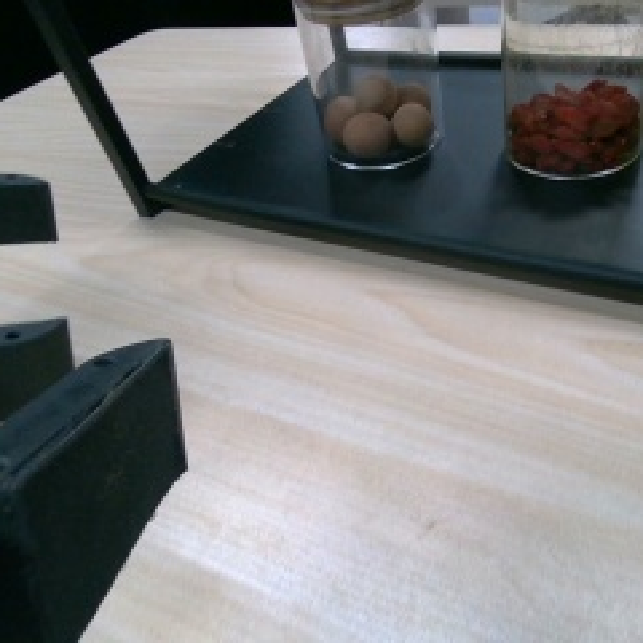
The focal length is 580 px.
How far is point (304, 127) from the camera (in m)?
0.346
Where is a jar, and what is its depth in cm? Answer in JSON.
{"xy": [368, 38], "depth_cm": 25.3}
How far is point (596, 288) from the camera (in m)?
0.214
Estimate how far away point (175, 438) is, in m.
0.091
